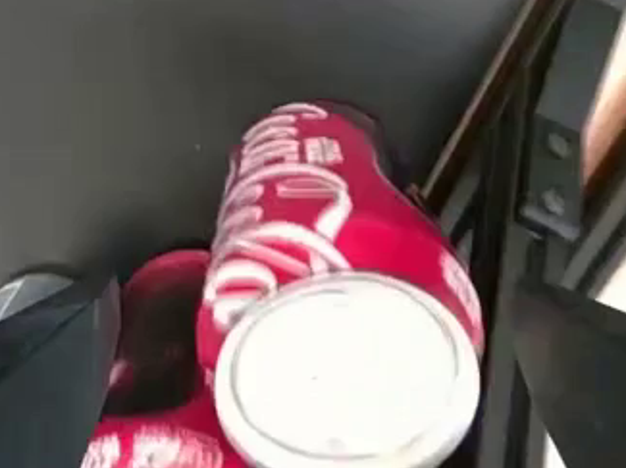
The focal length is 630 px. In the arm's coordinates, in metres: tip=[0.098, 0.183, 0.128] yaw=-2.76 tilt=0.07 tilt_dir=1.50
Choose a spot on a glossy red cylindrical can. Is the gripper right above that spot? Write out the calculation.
Glossy red cylindrical can: pixel (343, 326)
Spot straight below the gripper: (309, 216)
Offset right in the picture ≈ 0.007 m
Offset up in the picture ≈ -0.017 m
Picture right, in the arm's axes = (cos(yaw), sin(yaw)) = (cos(-2.76), sin(-2.76)) = (-0.928, -0.372)
Picture up, in the arm's axes = (-sin(yaw), cos(yaw)) = (0.372, -0.928)
Move = offset right * picture right + offset up * picture up = 0.007 * (-0.928, -0.372) + (-0.017) * (0.372, -0.928) = (-0.013, 0.013) m
Target = tip + move = (0.098, 0.183) + (-0.013, 0.013) = (0.085, 0.196) m
Length of the move = sqrt((-0.013)^2 + 0.013^2) = 0.018 m
Lined up (within 0.02 m)? 0.018 < 0.02, so yes
